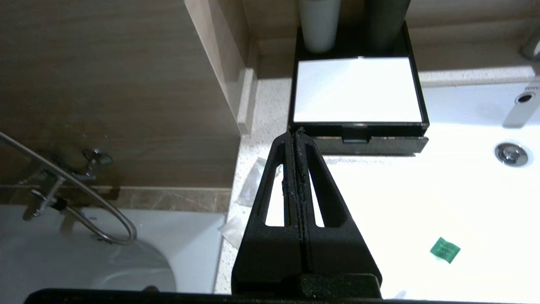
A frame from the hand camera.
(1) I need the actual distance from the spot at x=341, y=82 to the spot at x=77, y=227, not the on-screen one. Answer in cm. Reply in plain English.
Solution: Taking depth into account, the spot at x=341, y=82 and the spot at x=77, y=227 are 81.1 centimeters apart.
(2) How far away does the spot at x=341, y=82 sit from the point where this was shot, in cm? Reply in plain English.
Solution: The spot at x=341, y=82 lies at roughly 47.2 centimeters from the camera.
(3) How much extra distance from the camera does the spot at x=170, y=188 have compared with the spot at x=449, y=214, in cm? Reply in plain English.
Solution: Depth-wise, the spot at x=170, y=188 exceeds the spot at x=449, y=214 by 40.2 centimeters.
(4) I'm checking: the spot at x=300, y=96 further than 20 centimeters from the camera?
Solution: Yes.
